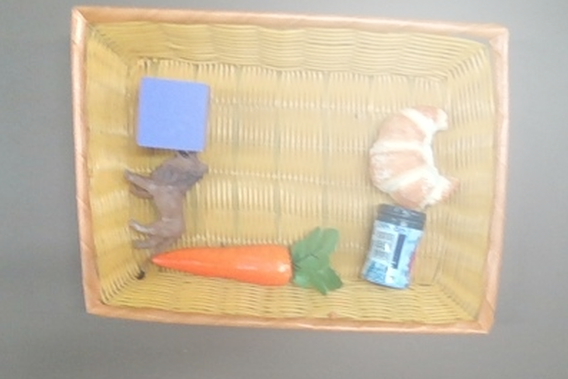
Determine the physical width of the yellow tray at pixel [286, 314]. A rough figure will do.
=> 28 centimetres
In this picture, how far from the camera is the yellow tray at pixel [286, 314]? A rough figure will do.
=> 54 centimetres
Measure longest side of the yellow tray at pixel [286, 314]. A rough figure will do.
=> 39 centimetres
